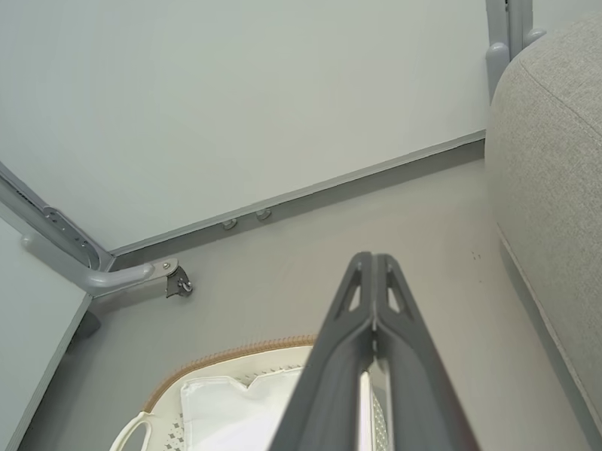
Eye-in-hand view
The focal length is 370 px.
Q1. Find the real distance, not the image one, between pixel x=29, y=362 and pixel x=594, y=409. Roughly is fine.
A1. 842 mm

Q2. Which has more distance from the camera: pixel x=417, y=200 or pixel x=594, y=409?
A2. pixel x=417, y=200

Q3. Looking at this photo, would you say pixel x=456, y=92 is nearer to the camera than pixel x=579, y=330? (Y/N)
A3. N

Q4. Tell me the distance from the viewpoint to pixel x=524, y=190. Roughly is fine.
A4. 322 mm

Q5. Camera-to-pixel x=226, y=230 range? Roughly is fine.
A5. 965 mm

